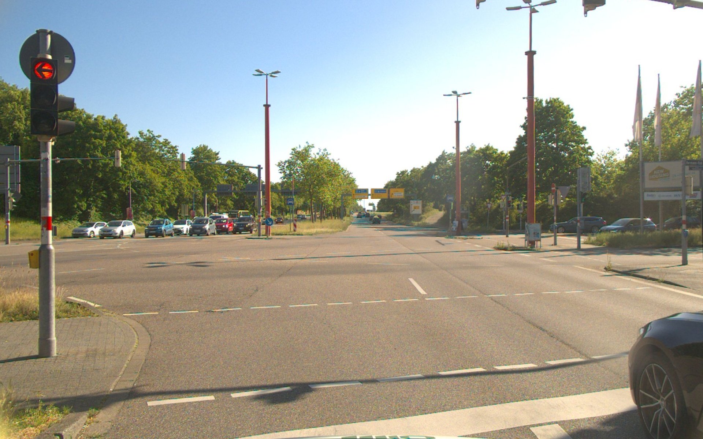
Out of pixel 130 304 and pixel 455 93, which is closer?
pixel 130 304

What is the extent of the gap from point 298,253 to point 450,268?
8.81 m

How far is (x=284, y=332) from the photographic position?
820cm

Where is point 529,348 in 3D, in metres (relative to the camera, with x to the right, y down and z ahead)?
(2.08, 1.52, 7.15)

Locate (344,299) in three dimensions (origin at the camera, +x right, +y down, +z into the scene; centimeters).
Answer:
(-25, 154, 1143)

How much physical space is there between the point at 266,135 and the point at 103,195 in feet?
98.5

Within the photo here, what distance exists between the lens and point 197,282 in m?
14.0

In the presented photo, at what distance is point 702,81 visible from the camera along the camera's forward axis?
34.3 meters

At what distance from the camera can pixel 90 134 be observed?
66.3 meters

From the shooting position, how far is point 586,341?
25.1ft

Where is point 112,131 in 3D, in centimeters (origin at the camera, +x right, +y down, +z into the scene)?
(-2672, -883, 6458)

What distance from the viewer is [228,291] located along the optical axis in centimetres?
1246

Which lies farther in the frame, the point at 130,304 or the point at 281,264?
the point at 281,264

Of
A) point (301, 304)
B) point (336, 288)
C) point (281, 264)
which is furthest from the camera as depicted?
point (281, 264)

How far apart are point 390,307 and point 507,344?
3400 millimetres

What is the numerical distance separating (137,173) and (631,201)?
5842 cm

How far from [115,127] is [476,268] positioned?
57.2 m

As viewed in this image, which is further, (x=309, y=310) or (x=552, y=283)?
(x=552, y=283)

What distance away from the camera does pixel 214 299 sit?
11.5 m

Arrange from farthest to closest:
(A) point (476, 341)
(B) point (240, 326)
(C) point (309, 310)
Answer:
(C) point (309, 310) → (B) point (240, 326) → (A) point (476, 341)

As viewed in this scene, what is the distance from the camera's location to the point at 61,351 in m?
6.89

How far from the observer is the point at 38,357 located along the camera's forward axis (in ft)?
21.5

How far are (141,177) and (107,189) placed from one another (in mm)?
7494
